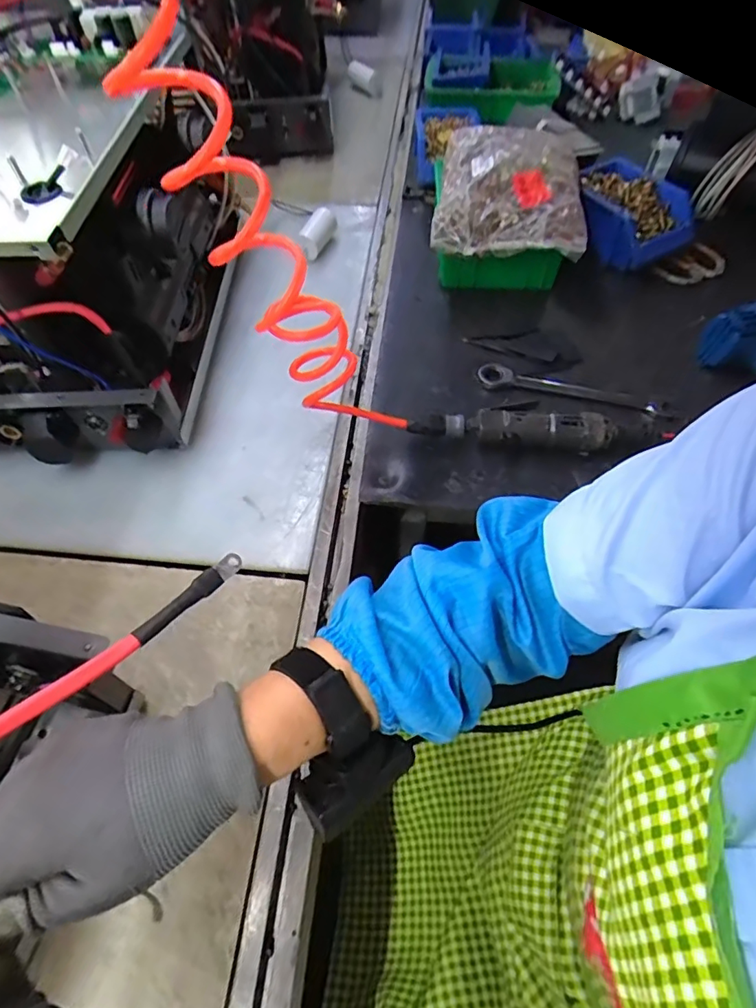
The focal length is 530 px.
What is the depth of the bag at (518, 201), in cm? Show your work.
Edge pixels: (431, 223), (586, 223)
Actual size across the view ≈ 21.0 cm
Size in pixels = 586 − 431 = 155 px
Distance = focal length × actual size / size in pixels = 530 × 21.0 / 155 = 71.8 cm
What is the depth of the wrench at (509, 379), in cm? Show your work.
Edge pixels: (476, 374), (668, 409)
Actual size across the view ≈ 23.7 cm
Size in pixels = √((668 − 476)² + (409 − 374)²) = 195 px
Distance = focal length × actual size / size in pixels = 530 × 23.7 / 195 = 64.4 cm
